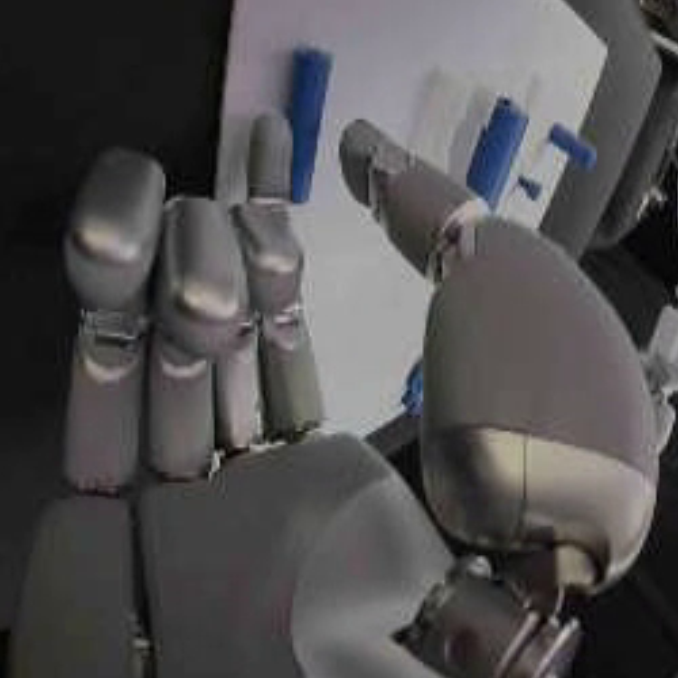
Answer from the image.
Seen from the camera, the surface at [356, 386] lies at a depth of 32.3cm.
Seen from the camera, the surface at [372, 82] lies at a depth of 14.8cm.
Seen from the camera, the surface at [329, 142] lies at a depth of 15.6cm.
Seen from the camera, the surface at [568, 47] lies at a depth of 21.9cm.
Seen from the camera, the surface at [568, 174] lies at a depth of 36.3cm.
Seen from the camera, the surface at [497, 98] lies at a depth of 18.0cm.
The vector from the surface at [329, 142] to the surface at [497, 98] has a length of 10.8cm.
